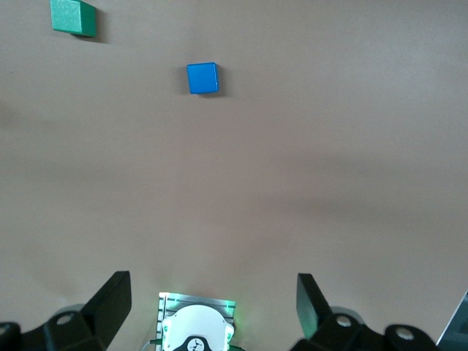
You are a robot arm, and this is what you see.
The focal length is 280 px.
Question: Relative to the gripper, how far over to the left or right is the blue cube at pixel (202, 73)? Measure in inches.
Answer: left 1.7

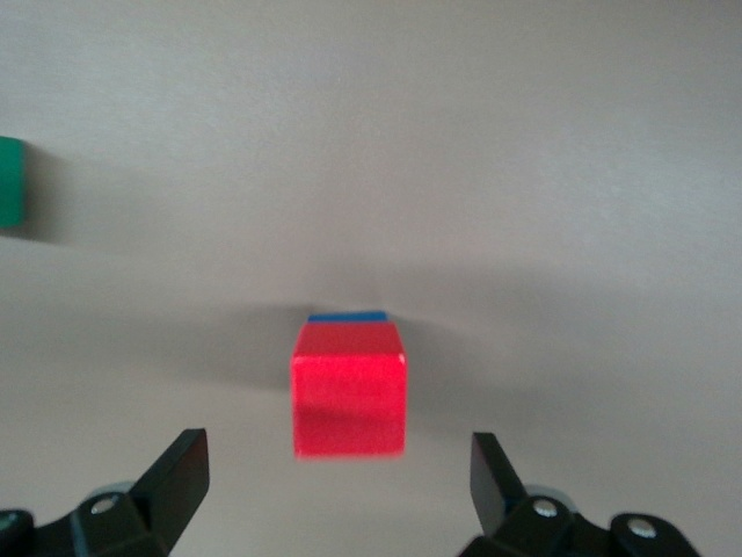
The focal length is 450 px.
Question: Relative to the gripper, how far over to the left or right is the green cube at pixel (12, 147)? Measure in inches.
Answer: left 7.4

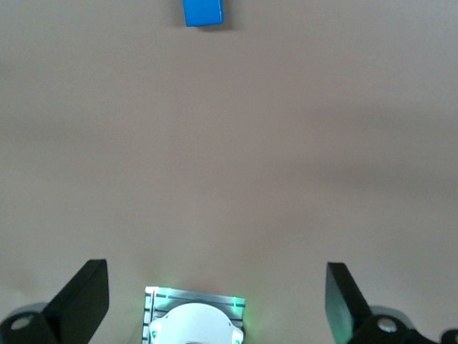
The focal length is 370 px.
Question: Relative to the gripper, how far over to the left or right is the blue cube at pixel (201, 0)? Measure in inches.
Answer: left 1.7

